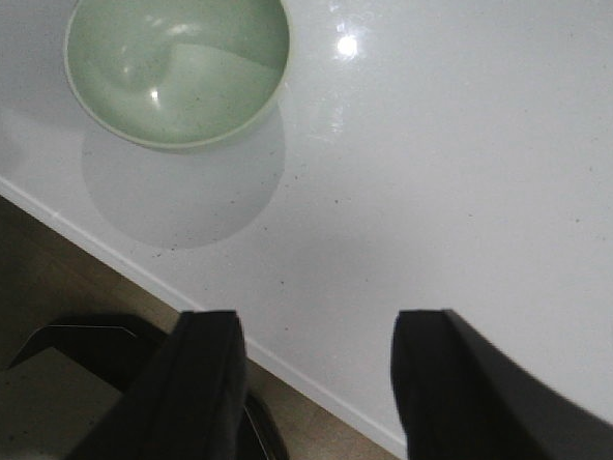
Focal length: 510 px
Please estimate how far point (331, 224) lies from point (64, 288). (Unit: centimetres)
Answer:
Around 97.5 cm.
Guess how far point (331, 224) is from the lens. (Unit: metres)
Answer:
Around 0.337 m.
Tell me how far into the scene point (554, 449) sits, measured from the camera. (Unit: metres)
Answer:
Around 0.068 m.
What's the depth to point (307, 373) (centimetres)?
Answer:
Around 31.7 cm.
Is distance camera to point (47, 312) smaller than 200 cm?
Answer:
Yep.
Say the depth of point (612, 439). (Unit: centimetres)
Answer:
Around 7.0 cm.
